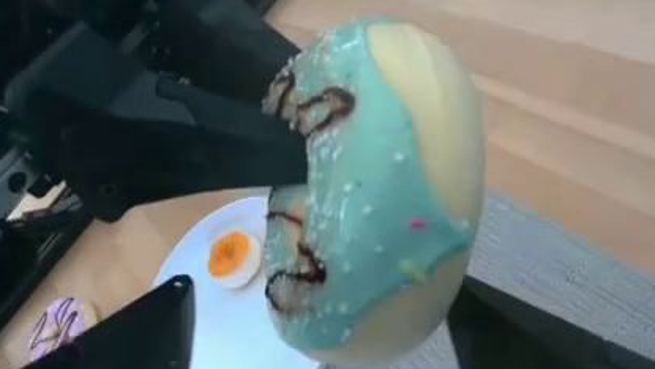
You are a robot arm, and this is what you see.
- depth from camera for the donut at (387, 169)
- Roughly 98 mm.
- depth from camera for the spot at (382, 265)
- Roughly 98 mm.
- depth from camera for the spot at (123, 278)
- Roughly 521 mm.
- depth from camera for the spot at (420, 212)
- Roughly 96 mm.
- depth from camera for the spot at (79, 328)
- Roughly 473 mm.
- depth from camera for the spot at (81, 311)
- Roughly 488 mm.
